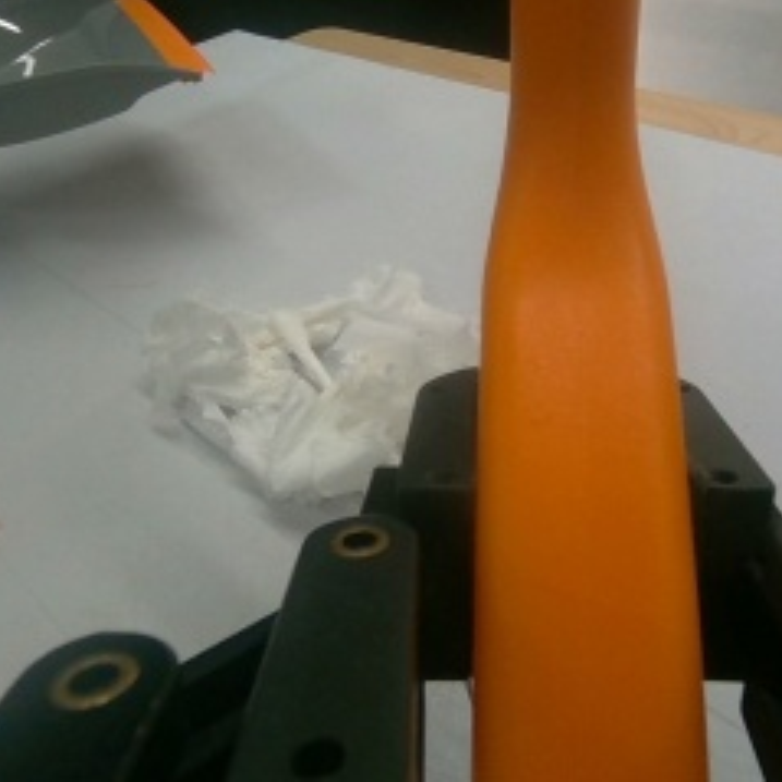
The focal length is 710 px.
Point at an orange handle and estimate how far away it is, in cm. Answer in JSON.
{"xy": [590, 646], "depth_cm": 6.6}
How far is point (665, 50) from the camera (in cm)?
172.3
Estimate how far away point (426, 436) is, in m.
0.09
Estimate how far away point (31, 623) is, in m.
0.21
